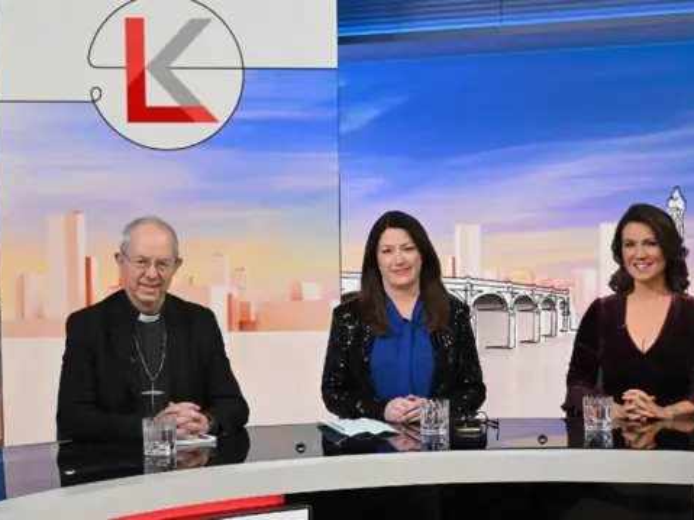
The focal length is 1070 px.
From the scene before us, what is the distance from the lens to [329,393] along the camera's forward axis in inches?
123

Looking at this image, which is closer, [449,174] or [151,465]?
[151,465]

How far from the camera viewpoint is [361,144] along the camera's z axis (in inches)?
210

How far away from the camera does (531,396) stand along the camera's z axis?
17.7 ft

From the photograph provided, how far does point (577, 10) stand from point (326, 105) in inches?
64.4

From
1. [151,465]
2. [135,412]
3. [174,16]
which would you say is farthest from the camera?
[174,16]

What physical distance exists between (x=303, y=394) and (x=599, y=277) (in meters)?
1.88

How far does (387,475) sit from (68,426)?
957 mm

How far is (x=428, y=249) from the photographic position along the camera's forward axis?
3.15 metres

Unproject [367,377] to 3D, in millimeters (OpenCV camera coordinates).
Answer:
(60, 344, 3131)

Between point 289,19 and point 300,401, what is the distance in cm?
143

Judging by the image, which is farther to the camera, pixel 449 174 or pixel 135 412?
pixel 449 174

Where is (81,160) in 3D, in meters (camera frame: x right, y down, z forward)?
(-0.92, -0.35, 3.74)

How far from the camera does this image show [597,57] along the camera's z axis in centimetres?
513

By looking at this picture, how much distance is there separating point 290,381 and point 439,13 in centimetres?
197

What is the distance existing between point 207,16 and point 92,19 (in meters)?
0.39

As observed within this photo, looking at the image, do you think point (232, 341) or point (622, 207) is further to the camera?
point (622, 207)

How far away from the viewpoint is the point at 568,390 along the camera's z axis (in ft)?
10.5

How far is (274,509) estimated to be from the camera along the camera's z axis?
2.31 m

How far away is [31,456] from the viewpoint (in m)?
2.45

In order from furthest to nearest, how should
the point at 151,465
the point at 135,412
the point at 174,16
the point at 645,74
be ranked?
1. the point at 645,74
2. the point at 174,16
3. the point at 135,412
4. the point at 151,465

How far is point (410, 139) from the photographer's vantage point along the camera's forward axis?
17.4 ft

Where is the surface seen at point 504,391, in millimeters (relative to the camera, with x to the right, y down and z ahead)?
(806, 673, 5432)
